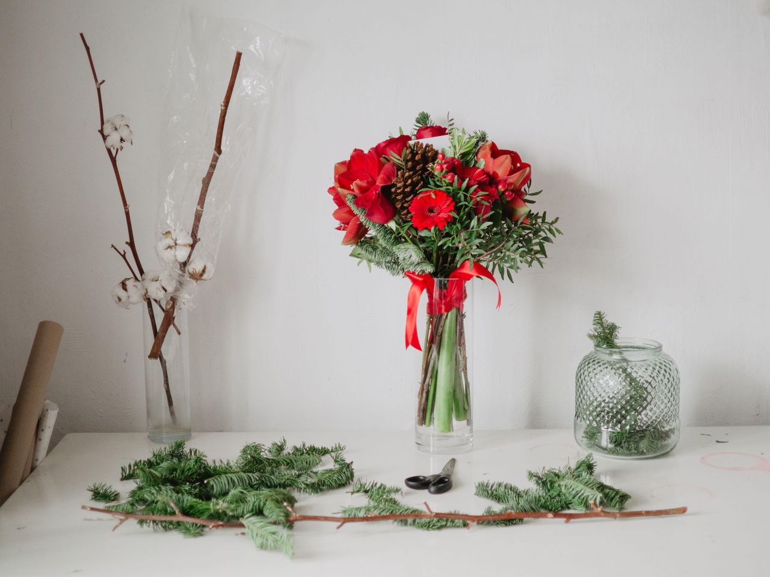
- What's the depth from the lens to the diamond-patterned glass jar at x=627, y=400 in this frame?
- 1.63 m
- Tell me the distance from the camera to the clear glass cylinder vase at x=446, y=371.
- 1.65 m
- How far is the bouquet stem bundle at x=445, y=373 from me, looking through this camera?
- 1.65 m
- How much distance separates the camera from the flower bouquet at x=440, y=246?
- 1.61 m
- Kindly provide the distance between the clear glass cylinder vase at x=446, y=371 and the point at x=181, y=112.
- 0.65 m
